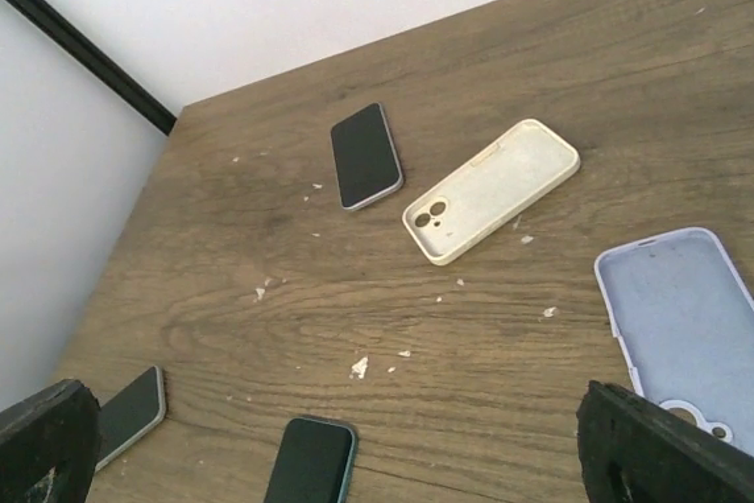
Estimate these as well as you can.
the phone located at x=313, y=466 L/R of the jaws: Left
sideways alignment to the lavender case located at x=679, y=304: Right by 22.1 cm
the lavender case located at x=679, y=304 approach depth from the jaw tips: 20.8 cm
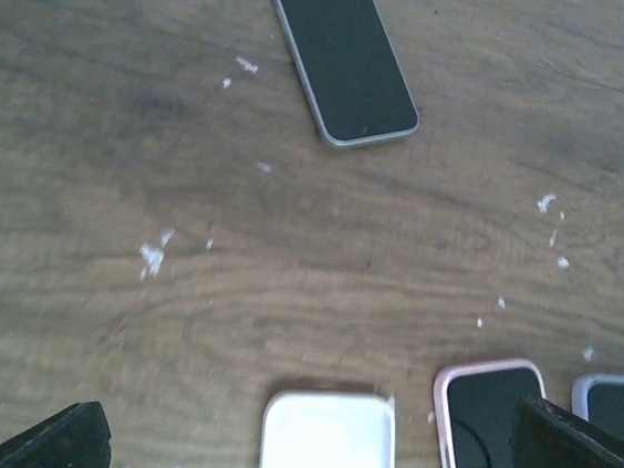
the bare phone located at x=617, y=403 L/R of the jaws: Right
the bare phone located at x=617, y=403 approach depth from the jaw tips: 15.3 cm
